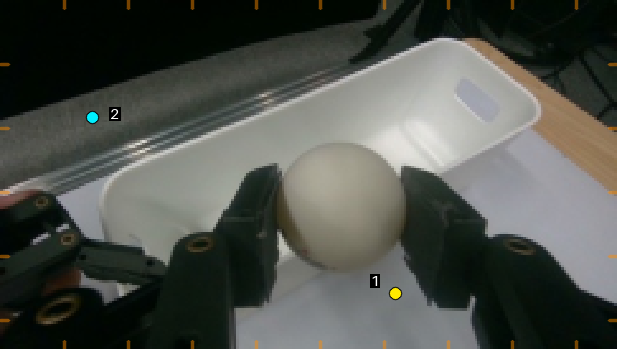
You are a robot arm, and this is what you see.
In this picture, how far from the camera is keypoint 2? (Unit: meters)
Its depth is about 1.203 m.
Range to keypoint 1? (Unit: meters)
The depth is 0.241 m.
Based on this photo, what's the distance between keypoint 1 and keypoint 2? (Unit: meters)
1.349 m
